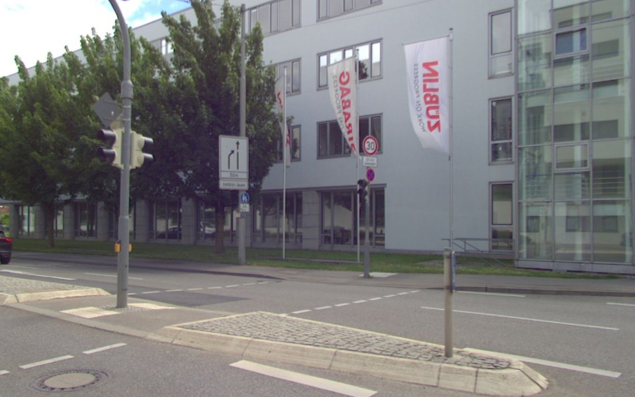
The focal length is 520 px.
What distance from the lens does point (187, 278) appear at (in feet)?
48.6

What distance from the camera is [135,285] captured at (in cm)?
1240

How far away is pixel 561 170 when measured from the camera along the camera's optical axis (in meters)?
21.8

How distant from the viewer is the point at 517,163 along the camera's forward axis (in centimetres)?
2329

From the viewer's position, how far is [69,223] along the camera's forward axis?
40877mm

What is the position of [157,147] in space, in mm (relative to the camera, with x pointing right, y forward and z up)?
(-6510, 20631, 2035)

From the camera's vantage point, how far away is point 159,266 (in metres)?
19.1

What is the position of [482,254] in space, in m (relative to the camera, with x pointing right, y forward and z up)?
(7.02, 23.84, -2.37)

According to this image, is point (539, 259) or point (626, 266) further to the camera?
point (539, 259)

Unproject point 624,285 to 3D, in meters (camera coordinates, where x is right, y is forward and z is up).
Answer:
(6.99, 13.15, -1.96)

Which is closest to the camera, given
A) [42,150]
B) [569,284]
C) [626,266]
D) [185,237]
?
[569,284]

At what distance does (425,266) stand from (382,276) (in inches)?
104

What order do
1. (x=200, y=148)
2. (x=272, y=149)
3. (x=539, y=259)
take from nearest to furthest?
1. (x=539, y=259)
2. (x=200, y=148)
3. (x=272, y=149)

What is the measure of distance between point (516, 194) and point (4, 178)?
2752 cm

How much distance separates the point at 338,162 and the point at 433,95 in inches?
370

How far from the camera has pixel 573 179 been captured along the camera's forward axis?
20833 millimetres

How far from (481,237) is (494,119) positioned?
17.4ft

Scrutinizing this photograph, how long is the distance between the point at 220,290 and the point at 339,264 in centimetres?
767

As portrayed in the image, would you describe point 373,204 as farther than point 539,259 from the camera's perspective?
Yes

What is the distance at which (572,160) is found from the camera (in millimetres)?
22099

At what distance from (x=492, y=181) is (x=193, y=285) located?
15.4 m

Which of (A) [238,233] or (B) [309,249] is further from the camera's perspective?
(A) [238,233]

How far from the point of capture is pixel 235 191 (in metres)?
21.5
